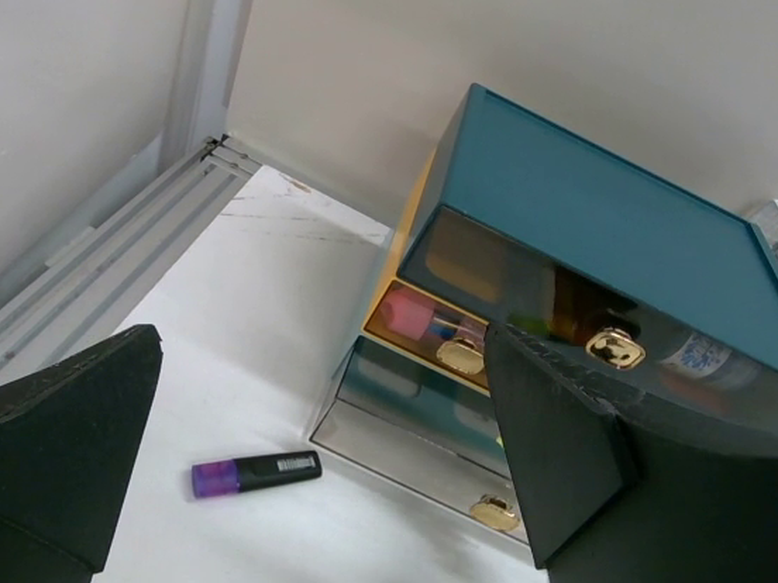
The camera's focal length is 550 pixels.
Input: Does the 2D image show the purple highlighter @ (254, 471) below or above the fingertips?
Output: Below
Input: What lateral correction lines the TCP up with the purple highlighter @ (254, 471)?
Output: Left: 0.061m
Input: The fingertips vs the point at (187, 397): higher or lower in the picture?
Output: Higher
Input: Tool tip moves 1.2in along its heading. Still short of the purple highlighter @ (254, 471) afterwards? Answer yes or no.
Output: Yes
